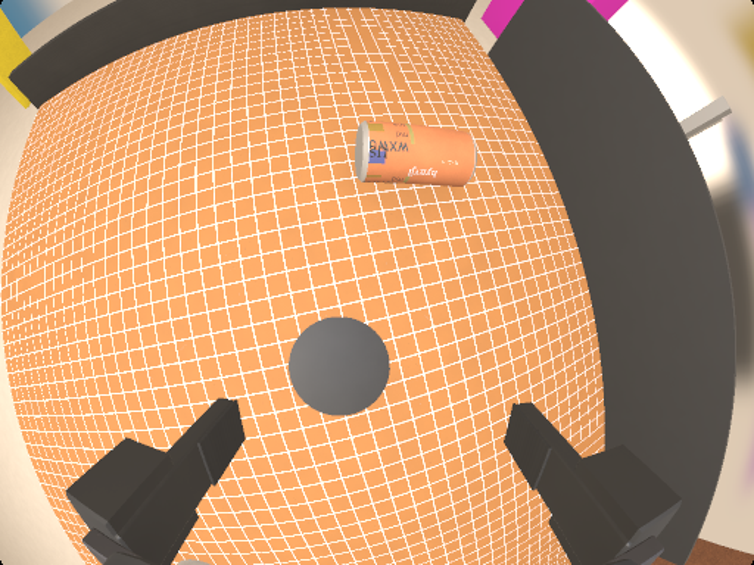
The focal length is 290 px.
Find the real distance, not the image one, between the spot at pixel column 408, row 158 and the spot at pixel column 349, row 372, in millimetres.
216 millimeters
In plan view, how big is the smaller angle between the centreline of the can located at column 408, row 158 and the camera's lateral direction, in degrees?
5°
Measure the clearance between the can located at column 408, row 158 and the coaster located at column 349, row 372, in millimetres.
138 millimeters
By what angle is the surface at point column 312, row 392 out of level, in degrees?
0°
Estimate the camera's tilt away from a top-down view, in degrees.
14°
